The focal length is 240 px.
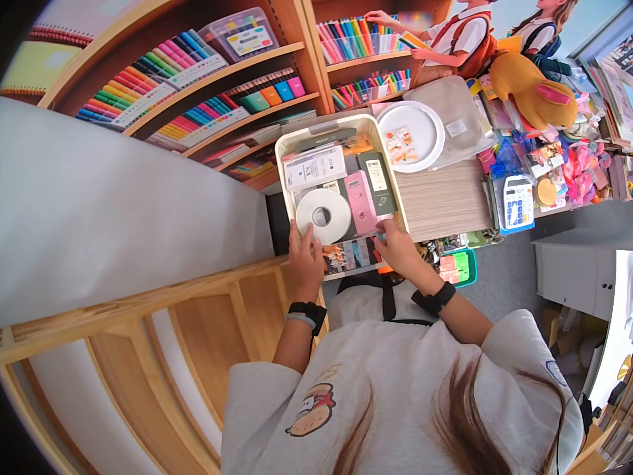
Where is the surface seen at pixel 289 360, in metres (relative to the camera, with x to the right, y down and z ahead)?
(-0.050, 0.212, 0.383)

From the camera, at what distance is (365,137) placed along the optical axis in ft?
1.914

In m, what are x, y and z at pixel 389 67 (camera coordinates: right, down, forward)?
(0.157, -0.392, 0.442)

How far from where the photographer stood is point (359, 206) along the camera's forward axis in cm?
52.3

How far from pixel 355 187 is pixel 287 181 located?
0.516 ft

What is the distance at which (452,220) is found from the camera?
566 mm

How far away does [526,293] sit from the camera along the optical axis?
117.2cm

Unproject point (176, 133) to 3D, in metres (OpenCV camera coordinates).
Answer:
(-0.377, -0.268, 0.523)

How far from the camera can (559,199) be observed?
1.538 ft

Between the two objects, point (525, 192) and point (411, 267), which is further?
point (525, 192)

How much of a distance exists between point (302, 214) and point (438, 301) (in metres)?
0.343

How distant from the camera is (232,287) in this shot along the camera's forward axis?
47.1 cm

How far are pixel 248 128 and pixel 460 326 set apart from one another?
713 mm

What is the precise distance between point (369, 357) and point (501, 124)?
2.117 feet

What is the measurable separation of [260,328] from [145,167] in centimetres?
62.7

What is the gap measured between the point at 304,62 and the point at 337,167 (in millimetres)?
242

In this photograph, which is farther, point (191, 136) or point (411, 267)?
point (191, 136)

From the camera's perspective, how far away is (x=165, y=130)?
484 millimetres

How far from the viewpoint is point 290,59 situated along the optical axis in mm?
372

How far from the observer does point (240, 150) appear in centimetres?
77.7
